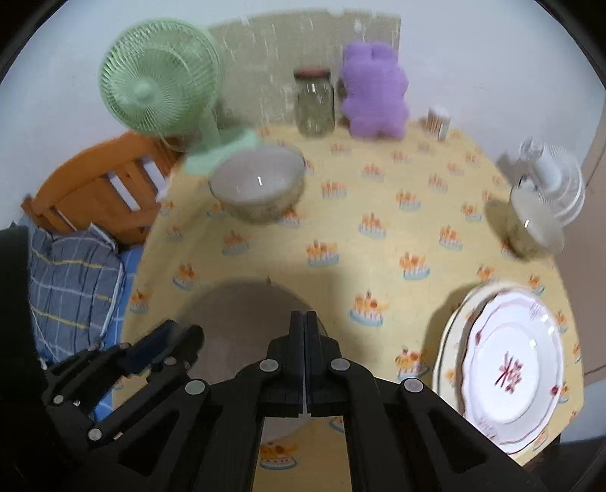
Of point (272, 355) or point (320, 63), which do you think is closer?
point (272, 355)

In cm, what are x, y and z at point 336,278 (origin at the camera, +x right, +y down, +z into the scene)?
(4.0, 2.2, 26.3)

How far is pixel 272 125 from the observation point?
48.2 centimetres

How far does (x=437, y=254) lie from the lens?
26.6 cm

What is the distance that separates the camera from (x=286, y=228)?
30.9cm

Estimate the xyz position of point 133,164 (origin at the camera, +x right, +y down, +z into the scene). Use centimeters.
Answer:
(-47.2, -26.7, 49.0)

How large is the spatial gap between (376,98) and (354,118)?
63 mm

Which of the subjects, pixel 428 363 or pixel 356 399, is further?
pixel 428 363

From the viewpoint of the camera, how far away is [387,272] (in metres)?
0.261

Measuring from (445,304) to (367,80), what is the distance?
1.320 ft

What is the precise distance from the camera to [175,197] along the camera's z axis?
0.373 meters

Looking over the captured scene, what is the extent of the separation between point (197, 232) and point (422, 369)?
0.339 m

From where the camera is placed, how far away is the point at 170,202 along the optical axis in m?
0.366

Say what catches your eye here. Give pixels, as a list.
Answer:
- small bowl (530,227)
- small white fan (553,178)

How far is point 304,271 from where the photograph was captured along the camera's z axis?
272mm

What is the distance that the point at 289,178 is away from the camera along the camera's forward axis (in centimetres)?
31.1

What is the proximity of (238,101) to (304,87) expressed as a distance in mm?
178

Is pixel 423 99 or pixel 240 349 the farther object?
pixel 423 99
